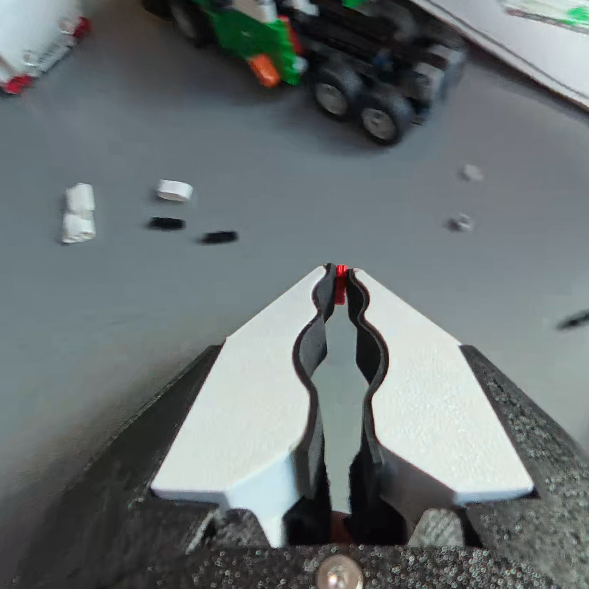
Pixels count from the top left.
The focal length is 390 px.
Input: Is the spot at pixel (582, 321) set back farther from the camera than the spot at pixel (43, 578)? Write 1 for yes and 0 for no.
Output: 1
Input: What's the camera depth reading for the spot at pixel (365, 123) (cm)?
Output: around 21.9 cm
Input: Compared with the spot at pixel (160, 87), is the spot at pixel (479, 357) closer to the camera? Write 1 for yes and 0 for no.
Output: 1
